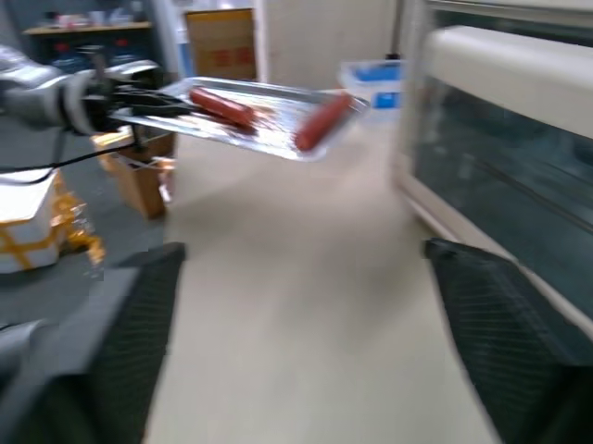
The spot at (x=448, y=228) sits 0.296 meters from the camera.
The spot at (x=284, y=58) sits 0.937 meters from the camera.
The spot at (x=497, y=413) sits 0.070 meters from the camera.
